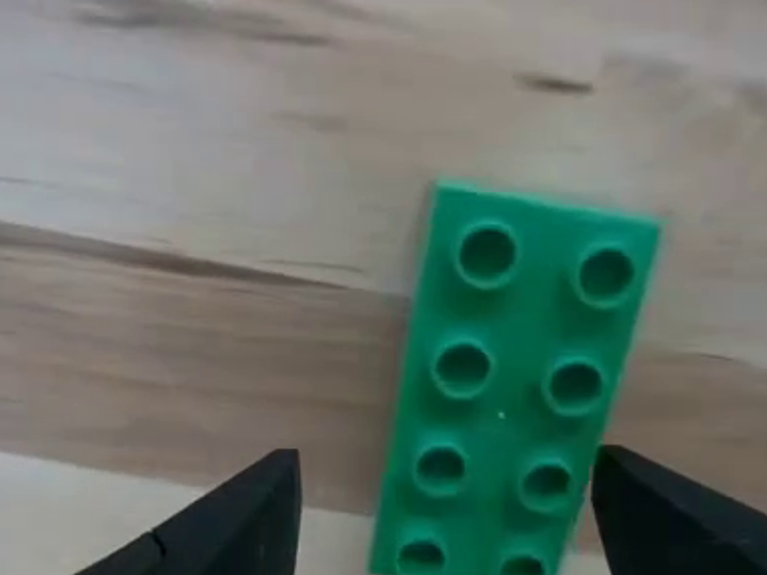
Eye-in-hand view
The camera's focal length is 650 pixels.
<question>What left-right shift would put the TCP in line with the block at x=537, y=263? [mm]</question>
<answer>right 11</answer>
<question>In the wrist cam, what up/down offset separates the end effector's pointing axis from the block? [mm]</question>
<answer>up 36</answer>
